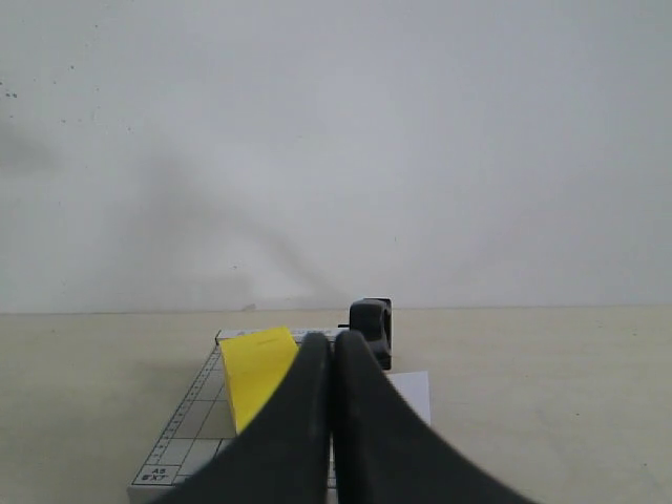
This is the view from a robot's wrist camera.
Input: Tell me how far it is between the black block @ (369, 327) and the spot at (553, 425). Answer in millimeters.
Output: About 294 mm, straight-line.
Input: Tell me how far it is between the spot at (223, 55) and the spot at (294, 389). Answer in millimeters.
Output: About 594 mm, straight-line.
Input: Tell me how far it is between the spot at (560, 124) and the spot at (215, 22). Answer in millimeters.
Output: About 420 mm, straight-line.
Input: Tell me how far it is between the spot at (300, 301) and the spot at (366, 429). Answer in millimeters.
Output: About 648 mm, straight-line.
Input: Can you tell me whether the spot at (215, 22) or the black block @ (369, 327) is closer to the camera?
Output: Pretty sure it's the black block @ (369, 327).
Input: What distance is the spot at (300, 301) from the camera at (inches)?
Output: 28.3 in.
